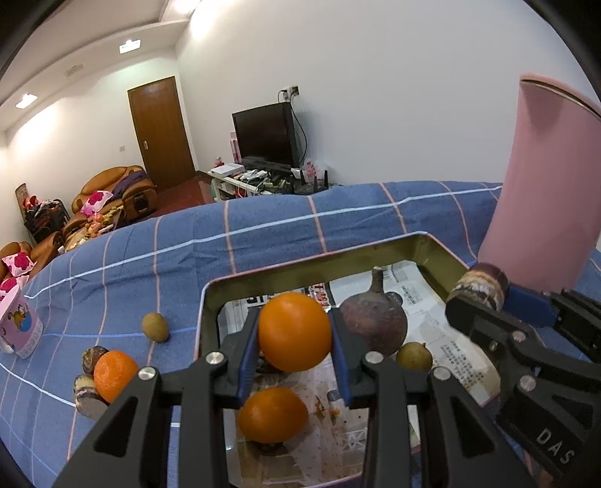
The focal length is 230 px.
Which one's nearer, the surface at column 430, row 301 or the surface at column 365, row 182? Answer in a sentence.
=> The nearer one is the surface at column 430, row 301.
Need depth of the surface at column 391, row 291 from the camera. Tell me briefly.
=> Around 194 millimetres.
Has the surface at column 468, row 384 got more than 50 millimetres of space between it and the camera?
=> yep
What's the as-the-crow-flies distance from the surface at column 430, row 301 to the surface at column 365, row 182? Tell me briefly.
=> approx 1153 millimetres
